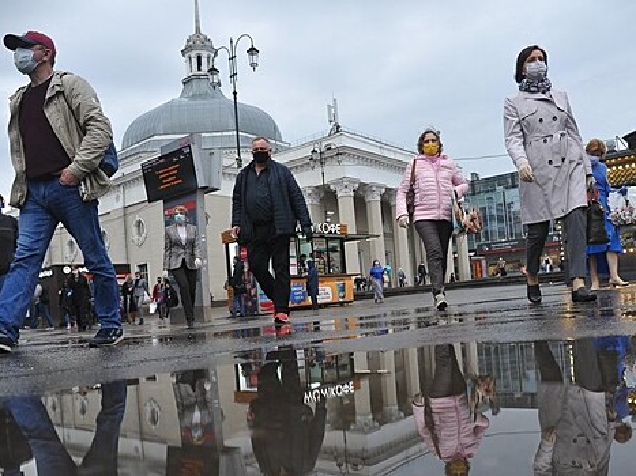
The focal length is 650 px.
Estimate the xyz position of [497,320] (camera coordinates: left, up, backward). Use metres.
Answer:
(-1.09, -0.50, -3.91)

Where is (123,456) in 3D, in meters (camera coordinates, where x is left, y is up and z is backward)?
(0.34, -0.39, -1.18)

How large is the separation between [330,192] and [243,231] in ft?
153

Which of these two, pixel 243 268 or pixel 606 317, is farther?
pixel 243 268

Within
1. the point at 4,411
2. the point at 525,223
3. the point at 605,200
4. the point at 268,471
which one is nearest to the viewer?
the point at 268,471

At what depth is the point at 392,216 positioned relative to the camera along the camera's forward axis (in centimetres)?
5696

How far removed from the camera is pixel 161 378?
231cm

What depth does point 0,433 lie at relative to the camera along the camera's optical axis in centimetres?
145

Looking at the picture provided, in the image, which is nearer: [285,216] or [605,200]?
[285,216]

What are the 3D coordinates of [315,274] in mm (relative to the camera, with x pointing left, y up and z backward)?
(70, -1010, -18356)

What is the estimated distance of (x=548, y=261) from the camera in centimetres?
4904

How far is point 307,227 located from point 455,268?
175 ft

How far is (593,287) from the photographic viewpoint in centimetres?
800

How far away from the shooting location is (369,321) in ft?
17.7

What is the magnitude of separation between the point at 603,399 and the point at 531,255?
4.39m

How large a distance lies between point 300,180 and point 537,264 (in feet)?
145

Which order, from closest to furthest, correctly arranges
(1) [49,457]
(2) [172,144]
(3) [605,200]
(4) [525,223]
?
(1) [49,457] < (4) [525,223] < (3) [605,200] < (2) [172,144]

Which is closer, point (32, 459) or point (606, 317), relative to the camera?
point (32, 459)

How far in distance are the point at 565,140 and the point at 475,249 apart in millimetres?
71851

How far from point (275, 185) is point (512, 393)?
436cm

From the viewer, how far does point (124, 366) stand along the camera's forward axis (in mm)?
2849

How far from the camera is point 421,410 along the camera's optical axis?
1.44 meters

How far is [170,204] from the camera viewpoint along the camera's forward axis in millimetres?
14187
